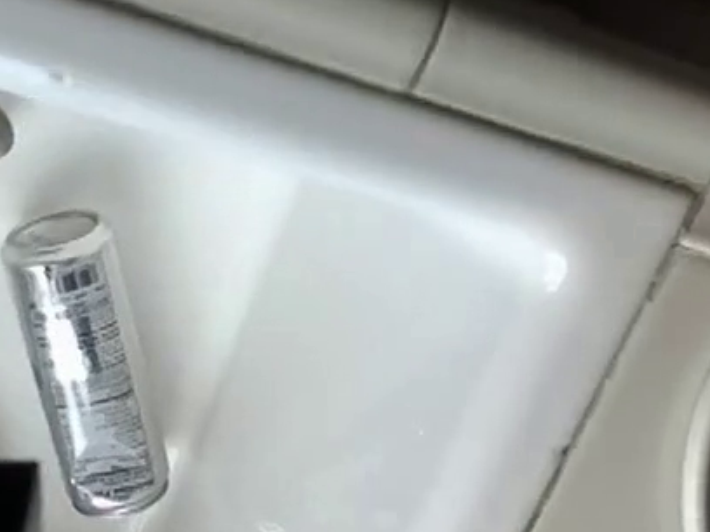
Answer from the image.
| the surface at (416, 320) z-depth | 19.6 in. |
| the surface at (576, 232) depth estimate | 17.1 in. |
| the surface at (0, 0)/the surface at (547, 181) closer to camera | The surface at (0, 0). |
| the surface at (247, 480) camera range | 25.3 in. |
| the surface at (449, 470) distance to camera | 18.2 in. |
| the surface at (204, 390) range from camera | 26.7 in. |
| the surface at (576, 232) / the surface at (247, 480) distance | 10.7 in. |
